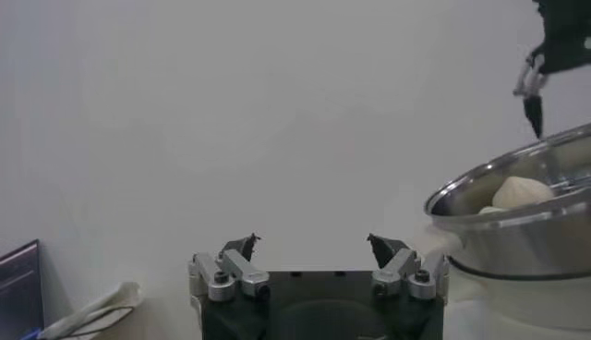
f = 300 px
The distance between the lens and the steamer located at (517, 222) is 0.29 m.
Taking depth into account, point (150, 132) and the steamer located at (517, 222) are 0.66 m apart.
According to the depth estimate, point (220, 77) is 0.63 m from the camera.
